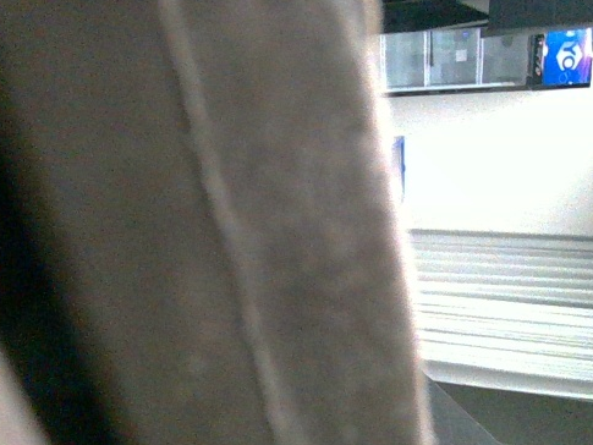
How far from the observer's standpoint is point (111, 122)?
0.189 ft

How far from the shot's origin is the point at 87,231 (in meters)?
0.062

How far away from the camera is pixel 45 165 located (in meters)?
0.059

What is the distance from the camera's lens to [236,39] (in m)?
0.056

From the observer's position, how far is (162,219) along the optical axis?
0.201ft

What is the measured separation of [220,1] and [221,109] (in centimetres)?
1.2

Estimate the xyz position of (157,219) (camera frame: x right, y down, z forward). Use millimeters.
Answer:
(-18, 0, 61)

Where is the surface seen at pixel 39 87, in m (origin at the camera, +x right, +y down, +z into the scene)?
(-0.031, -0.016, 0.057)

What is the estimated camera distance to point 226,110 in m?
0.058

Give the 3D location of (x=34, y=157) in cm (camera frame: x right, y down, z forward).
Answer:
(-3.3, -0.8, 5.9)

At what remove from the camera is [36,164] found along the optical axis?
0.195ft

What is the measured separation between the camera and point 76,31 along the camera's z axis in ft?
0.181

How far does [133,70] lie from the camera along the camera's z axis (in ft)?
0.184
